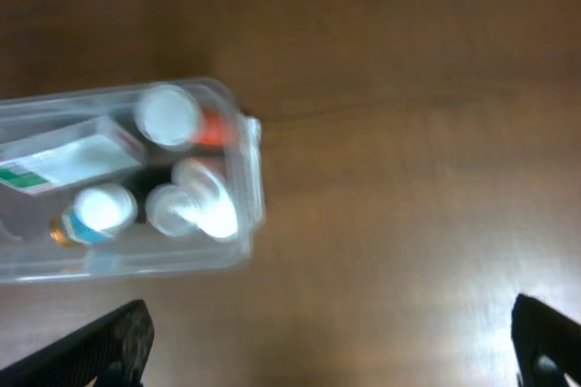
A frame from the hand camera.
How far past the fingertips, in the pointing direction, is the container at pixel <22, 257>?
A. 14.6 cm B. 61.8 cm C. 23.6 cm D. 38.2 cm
C
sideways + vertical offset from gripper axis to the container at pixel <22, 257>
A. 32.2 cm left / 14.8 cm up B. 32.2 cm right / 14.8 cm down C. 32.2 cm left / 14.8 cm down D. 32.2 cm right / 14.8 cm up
C
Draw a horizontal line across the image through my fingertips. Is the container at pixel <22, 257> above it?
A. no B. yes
B
